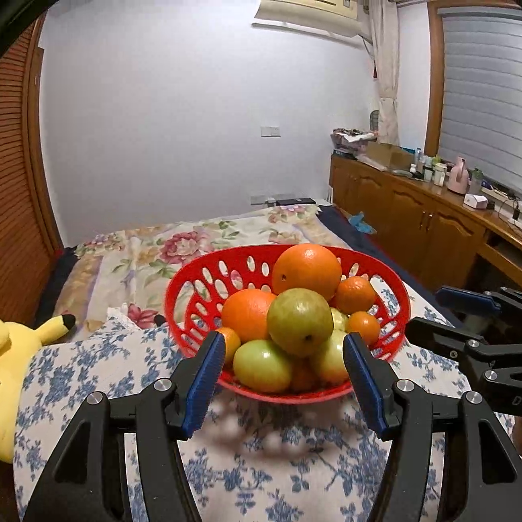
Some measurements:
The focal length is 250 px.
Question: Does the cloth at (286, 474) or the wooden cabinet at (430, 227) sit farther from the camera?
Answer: wooden cabinet

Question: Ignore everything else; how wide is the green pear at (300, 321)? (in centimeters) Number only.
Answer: 5.6

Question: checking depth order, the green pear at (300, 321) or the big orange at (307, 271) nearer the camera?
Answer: green pear

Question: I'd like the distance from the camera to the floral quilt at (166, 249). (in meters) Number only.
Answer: 0.989

